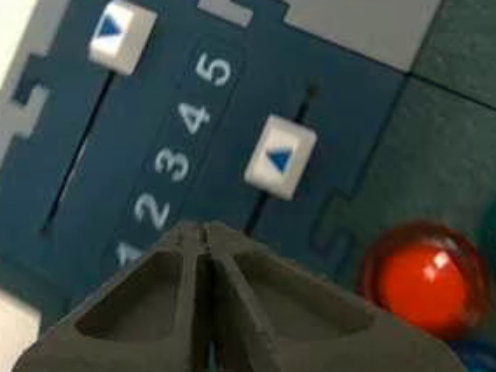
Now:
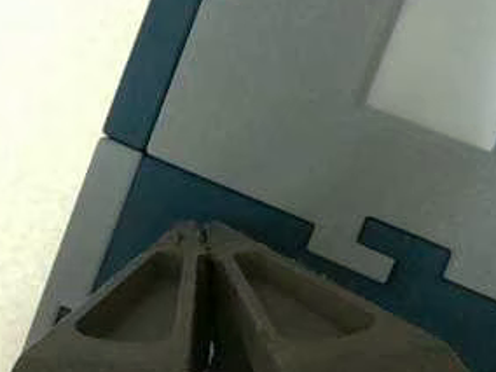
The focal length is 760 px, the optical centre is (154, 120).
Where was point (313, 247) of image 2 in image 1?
[202, 5]
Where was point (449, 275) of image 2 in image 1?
[286, 19]
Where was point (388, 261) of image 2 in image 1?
[248, 13]
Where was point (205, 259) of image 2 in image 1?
on the gripper
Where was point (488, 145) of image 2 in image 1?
out of view
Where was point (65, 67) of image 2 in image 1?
out of view
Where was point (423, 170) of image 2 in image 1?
out of view
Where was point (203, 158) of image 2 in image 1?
out of view
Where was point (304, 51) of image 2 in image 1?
out of view
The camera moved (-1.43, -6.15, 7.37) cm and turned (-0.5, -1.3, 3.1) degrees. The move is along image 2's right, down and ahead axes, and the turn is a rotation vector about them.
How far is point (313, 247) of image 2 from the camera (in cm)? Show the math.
Same point in image 1: (202, 5)
Lens distortion: small
Without the rotation = (202, 5) rotated by (0.5, 1.3, -3.1) degrees = (213, -5)
Disparity in y = -5 - 247 = -252 px
Pixels from centre = -5 - 120 = -125 px
Depth = (focal length × move down - pixels from centre × move ahead) / disparity = (760 × (-6.15) - (-125) × 7.37) / (-252) = (-4674 - (-921.25)) / (-252) = -3752.75 / (-252) = 14.9 cm
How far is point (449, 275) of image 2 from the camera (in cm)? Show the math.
Same point in image 1: (286, 19)
Lens distortion: small
Without the rotation = (286, 19) rotated by (0.5, 1.3, -3.1) degrees = (298, 4)
Disparity in y = 4 - 275 = -271 px
Pixels from centre = 4 - 120 = -116 px
Depth = (focal length × move down - pixels from centre × move ahead) / disparity = (760 × (-6.15) - (-116) × 7.37) / (-271) = (-4674 - (-854.92)) / (-271) = -3819.08 / (-271) = 14.1 cm
